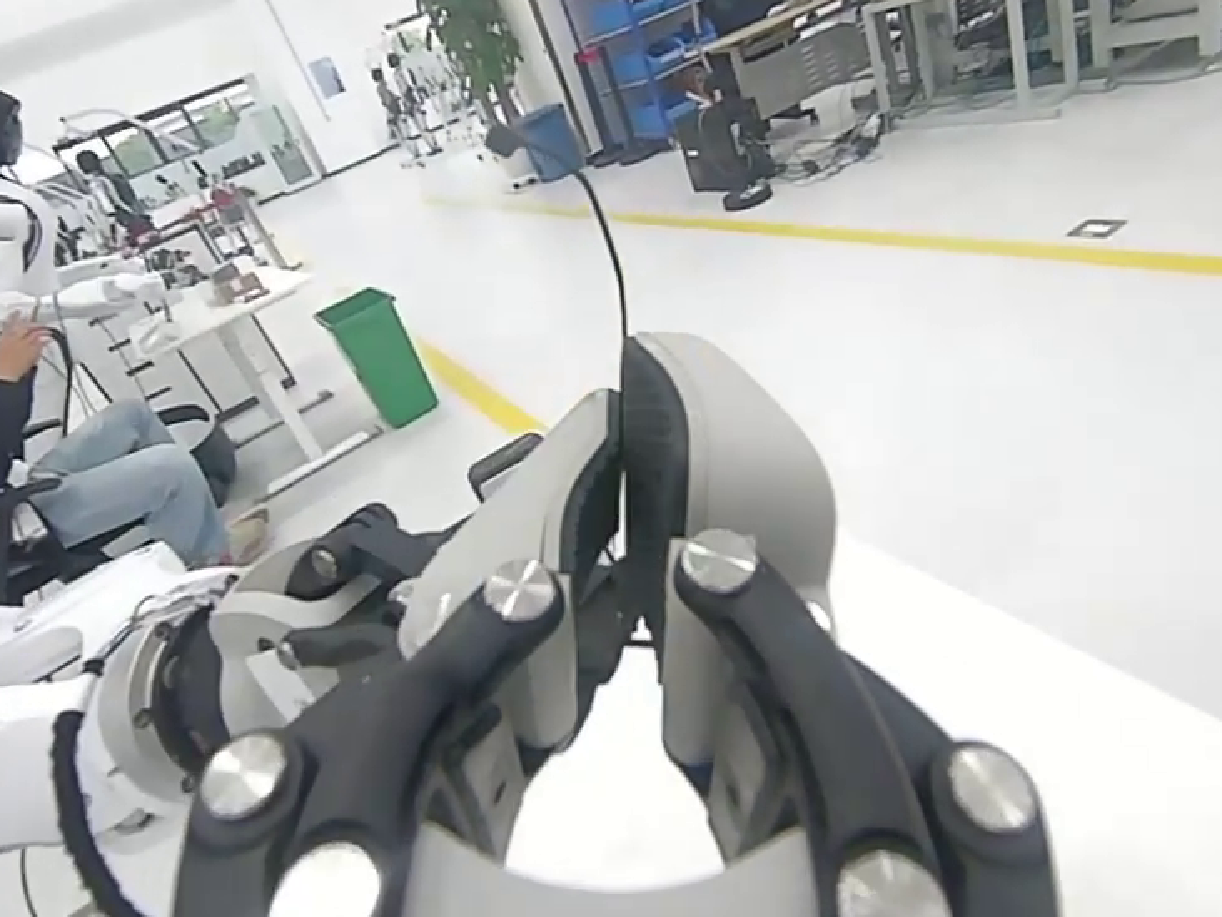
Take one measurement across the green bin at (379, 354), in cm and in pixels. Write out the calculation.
Actual size: about 50.3 cm
Opposite edges: (347, 296), (424, 415)
Size in the image = sqrt((424 - 347)^2 + (415 - 296)^2) = 142 px
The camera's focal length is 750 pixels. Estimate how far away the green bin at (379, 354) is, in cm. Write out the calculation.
Distance = focal length * actual size / size in the image = 750 * 50.3 / 142 = 265.7 cm
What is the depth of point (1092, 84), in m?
3.324
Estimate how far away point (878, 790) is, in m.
0.065
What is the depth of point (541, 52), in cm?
506.3
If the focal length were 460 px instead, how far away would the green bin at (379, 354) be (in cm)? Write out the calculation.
Distance = focal length * actual size / size in the image = 460 * 50.3 / 142 = 162.9 cm
